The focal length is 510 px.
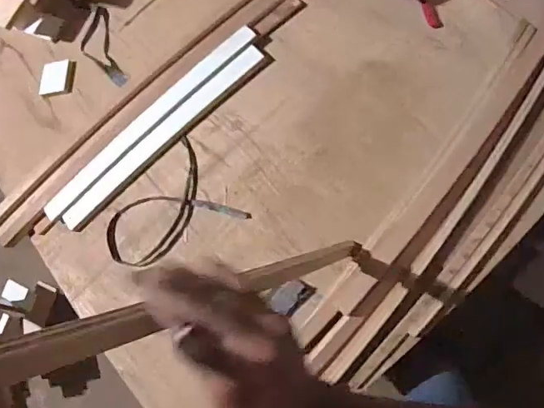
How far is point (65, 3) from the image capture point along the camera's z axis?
99.5 cm

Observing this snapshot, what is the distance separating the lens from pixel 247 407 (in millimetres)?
326

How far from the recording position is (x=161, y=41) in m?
0.928

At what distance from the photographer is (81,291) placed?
33.21 inches

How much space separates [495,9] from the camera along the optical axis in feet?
2.729

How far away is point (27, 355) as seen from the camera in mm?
232
